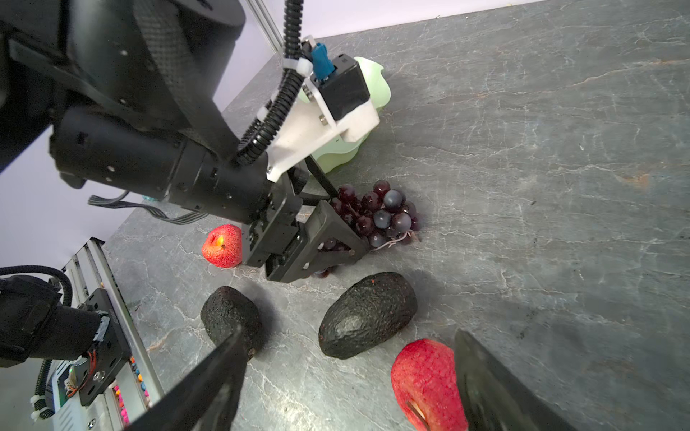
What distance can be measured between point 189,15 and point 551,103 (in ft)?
1.147

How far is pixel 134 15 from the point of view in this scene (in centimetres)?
8.9

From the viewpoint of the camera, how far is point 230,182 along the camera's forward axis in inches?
6.48

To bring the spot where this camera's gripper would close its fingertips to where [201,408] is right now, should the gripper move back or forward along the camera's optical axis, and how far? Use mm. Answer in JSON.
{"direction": "back", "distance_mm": 26}

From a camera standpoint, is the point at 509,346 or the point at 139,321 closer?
the point at 509,346

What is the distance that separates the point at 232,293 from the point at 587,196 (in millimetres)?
364

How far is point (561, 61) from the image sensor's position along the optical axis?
30.1 cm

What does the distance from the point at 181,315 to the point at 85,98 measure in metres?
0.308

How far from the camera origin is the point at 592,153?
232 millimetres

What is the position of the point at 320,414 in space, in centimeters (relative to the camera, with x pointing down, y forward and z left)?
(17.0, 21.2, 2.4)

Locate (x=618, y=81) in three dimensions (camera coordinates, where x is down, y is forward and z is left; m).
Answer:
(-0.127, 0.259, -0.291)

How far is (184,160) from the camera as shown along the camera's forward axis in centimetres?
14.9

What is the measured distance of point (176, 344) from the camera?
0.316 m

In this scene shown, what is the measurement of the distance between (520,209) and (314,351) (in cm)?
23.9

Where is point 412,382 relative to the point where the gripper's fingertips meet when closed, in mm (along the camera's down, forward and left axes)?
(56, 62, -42)

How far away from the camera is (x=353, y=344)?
195 mm

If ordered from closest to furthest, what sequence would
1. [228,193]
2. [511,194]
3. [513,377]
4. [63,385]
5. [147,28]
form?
[513,377]
[147,28]
[228,193]
[511,194]
[63,385]

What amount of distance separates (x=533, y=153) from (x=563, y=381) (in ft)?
0.639

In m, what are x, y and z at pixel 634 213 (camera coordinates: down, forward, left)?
(0.005, 0.196, -0.233)

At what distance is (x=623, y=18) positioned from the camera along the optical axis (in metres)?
0.298

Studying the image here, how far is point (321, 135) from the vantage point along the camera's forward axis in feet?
0.585

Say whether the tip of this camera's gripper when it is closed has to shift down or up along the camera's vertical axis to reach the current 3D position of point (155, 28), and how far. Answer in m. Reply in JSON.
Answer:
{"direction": "up", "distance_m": 0.114}

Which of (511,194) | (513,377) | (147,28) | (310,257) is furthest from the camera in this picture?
(511,194)

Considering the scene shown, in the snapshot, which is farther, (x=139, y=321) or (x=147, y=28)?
(x=139, y=321)

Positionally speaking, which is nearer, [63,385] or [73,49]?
[73,49]

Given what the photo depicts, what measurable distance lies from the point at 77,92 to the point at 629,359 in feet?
1.157

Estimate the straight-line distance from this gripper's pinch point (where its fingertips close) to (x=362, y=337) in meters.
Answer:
0.109
